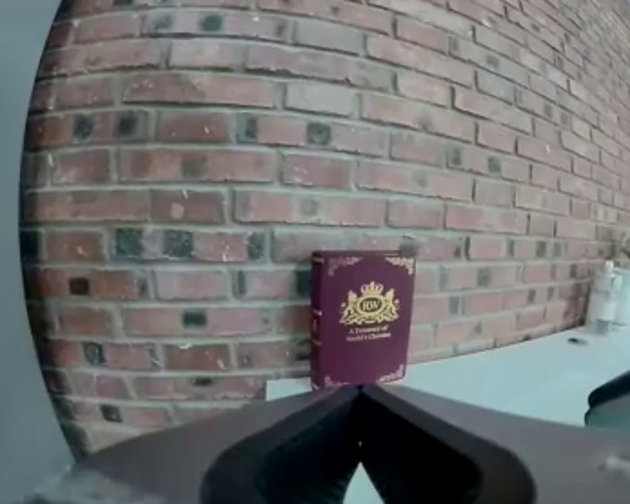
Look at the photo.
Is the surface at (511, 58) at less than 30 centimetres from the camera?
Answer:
no
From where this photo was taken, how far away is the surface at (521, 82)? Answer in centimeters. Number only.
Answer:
45.4
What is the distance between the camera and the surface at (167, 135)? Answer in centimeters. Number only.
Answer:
36.1
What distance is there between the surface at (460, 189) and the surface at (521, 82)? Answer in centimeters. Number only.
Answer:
33.4
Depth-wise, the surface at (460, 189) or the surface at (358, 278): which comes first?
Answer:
surface at (358, 278)
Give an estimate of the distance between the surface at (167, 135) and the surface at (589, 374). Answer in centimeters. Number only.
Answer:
85.3
